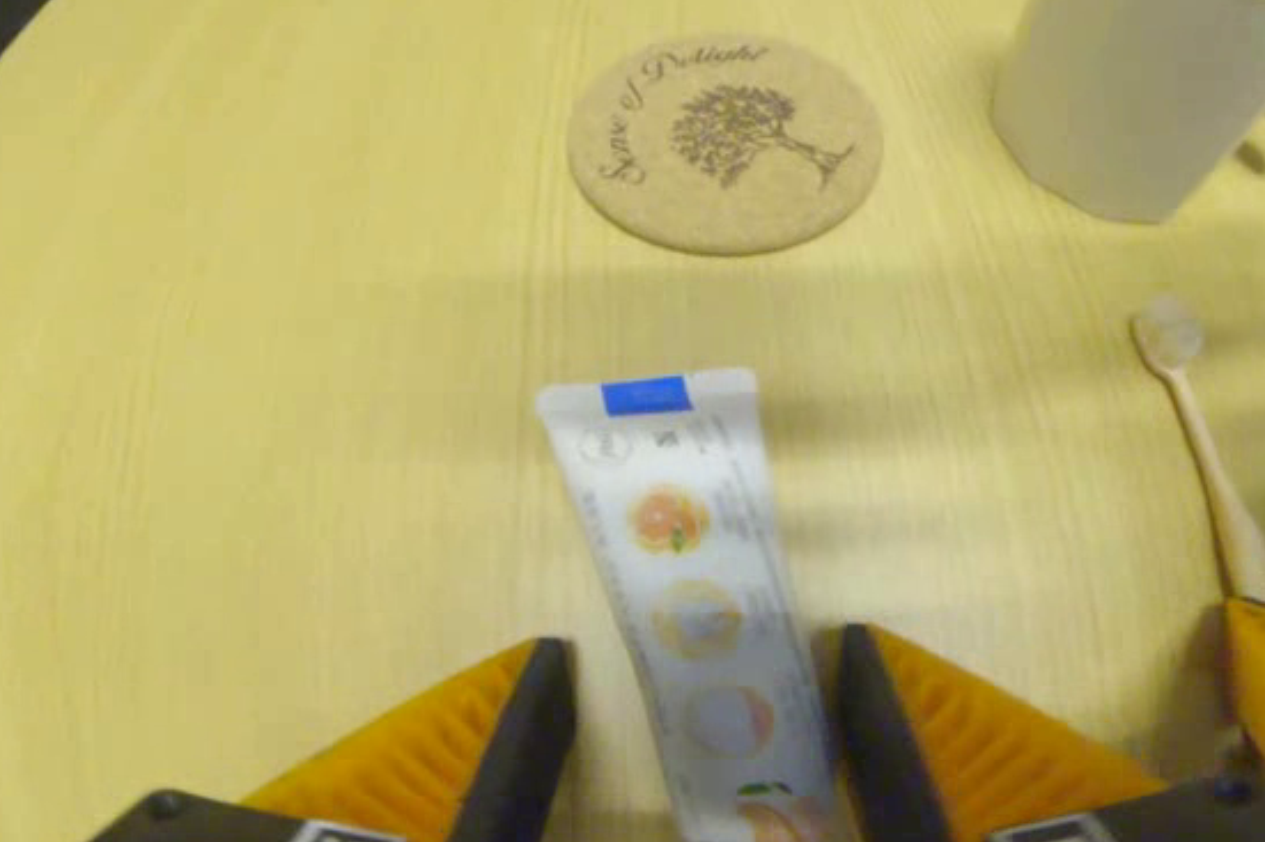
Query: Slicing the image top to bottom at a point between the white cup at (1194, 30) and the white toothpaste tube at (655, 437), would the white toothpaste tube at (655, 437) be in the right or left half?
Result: left
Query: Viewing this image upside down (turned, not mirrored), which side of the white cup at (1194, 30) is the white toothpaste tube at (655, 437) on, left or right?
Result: right
